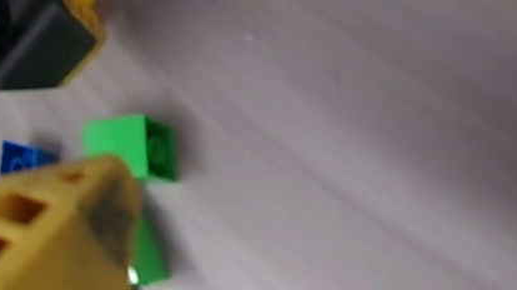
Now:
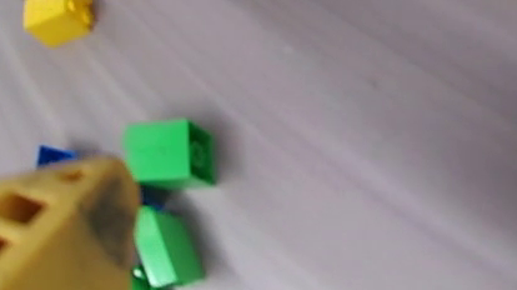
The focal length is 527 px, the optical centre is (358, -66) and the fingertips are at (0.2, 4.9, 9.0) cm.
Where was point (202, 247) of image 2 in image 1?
[165, 246]
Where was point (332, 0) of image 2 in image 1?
out of view
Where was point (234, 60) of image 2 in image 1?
[193, 50]
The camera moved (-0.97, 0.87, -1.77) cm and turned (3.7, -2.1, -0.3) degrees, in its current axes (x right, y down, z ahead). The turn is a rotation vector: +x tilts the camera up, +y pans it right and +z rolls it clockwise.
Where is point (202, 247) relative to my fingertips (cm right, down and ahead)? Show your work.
In image 1: (165, 246)
Lens distortion: too large to triangulate
Depth by eye: about 22.8 cm
Right of the camera: about -8.2 cm
Down from the camera: about 16.5 cm
Offset = (right, down, depth) - fingertips = (-8.2, 16.5, 22.8) - (0.2, 4.9, 9.0) = (-8.4, 11.6, 13.8) cm
Between the fingers? no
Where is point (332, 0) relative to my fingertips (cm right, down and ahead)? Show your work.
In image 1: out of view, so can't triangulate
Depth by eye: about 30.3 cm
Right of the camera = (x - centre x) * depth / focal length = (332 - 358) * 30.3 / 527 = -1.5 cm
Down from the camera = (y - centre y) * depth / focal length = (0 - (-66)) * 30.3 / 527 = 3.8 cm
Offset = (right, down, depth) - fingertips = (-1.5, 3.8, 30.3) - (0.2, 4.9, 9.0) = (-1.7, -1.1, 21.3) cm
Between the fingers? no
